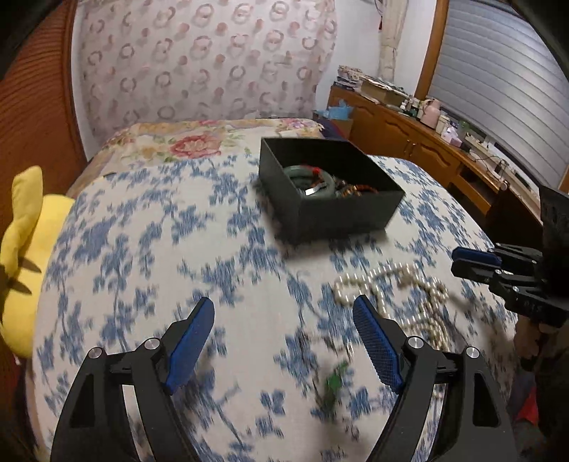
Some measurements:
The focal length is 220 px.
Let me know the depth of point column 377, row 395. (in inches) about 4.8 in
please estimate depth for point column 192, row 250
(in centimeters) about 19.0 cm
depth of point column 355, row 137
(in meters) about 1.731 m
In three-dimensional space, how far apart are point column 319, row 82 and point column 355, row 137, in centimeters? about 71.9 cm
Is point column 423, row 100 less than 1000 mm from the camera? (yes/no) no
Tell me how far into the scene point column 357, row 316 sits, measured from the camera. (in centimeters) about 10.8 cm
